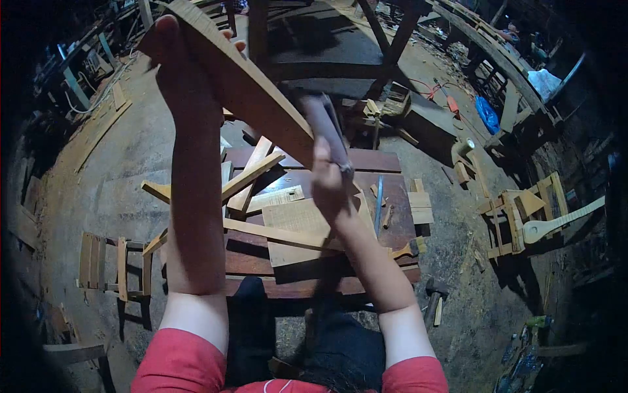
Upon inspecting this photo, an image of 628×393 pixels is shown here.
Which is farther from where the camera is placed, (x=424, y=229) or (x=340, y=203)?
(x=424, y=229)

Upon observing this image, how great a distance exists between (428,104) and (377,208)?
2.263ft

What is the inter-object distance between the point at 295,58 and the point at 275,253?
123.3 cm

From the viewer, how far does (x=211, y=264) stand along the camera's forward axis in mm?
199

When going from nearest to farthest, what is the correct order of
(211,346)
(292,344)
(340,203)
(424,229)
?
1. (211,346)
2. (340,203)
3. (292,344)
4. (424,229)

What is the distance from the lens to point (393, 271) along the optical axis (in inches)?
10.93

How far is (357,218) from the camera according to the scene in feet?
0.925

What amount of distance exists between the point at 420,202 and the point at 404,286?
0.571 meters

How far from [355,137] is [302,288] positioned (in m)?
0.678

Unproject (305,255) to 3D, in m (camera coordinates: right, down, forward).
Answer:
(-0.024, 0.143, 0.520)

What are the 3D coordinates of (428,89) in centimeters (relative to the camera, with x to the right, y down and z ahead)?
(87.8, -86.8, 120.0)

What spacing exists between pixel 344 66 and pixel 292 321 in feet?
4.539

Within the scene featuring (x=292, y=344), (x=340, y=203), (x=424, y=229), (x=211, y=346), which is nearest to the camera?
(x=211, y=346)

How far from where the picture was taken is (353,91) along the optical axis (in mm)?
958

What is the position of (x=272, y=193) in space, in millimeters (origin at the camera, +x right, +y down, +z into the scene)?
(-136, -23, 634)

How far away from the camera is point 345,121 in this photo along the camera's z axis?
86.7 centimetres

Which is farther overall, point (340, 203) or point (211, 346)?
point (340, 203)

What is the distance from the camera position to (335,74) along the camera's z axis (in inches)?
40.78

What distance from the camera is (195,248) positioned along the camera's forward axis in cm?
17.8

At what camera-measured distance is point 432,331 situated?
60.4 centimetres

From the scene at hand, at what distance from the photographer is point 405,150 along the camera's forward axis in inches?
36.17

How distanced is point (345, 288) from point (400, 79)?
1429 mm
